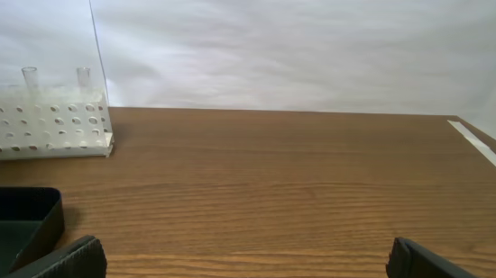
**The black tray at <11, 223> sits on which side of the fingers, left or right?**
Left.

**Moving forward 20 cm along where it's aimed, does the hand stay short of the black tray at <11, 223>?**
No.

